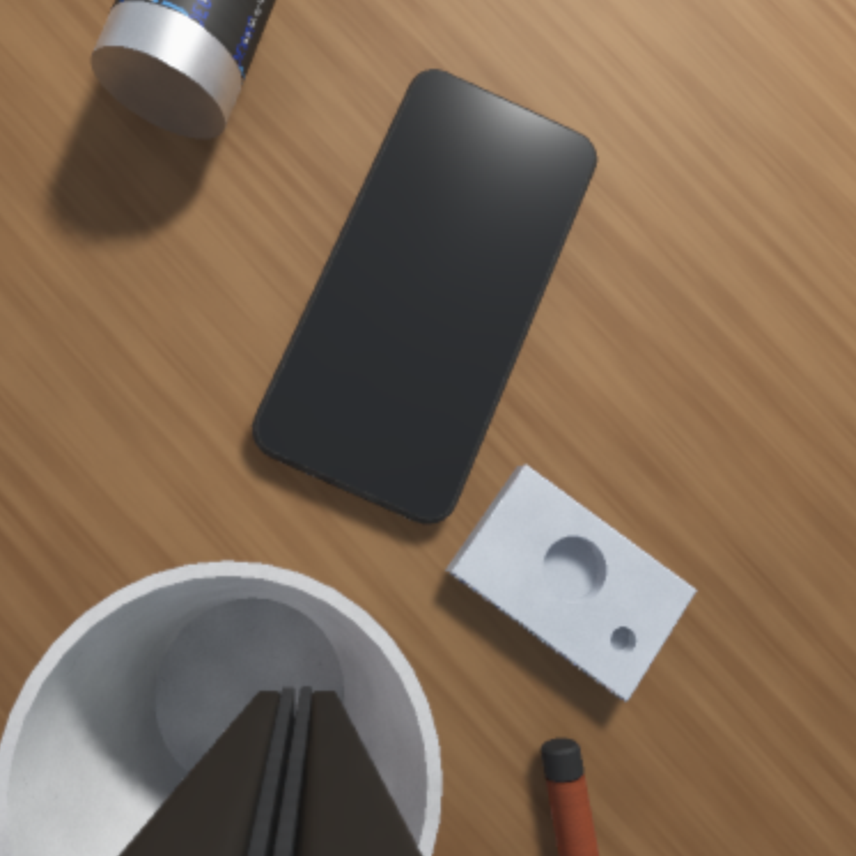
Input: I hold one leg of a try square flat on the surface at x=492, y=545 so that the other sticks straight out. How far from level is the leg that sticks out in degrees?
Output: 89
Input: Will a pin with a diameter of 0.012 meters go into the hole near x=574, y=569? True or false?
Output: true
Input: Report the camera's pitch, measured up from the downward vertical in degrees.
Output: 12
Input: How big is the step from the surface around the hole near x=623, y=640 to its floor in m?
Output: 0.005
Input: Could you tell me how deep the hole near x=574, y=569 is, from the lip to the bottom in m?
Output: 0.007
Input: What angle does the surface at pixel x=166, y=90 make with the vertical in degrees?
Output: 0
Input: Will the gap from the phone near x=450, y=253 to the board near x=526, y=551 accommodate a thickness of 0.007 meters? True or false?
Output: true
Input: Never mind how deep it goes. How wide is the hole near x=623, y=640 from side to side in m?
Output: 0.008
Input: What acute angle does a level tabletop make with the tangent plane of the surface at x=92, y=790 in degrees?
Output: 80
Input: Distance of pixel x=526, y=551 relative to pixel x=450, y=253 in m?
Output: 0.101
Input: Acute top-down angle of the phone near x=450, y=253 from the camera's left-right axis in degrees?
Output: 67
